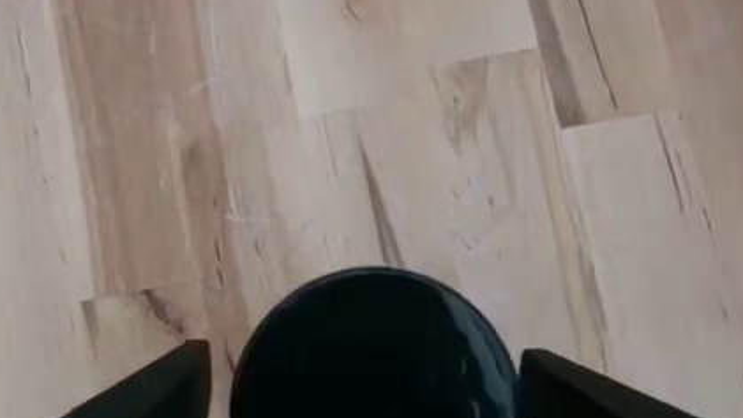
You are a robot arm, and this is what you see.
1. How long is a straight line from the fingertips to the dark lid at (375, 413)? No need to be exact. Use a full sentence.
The dark lid at (375, 413) sits 1 inch from the gripper's fingertips.
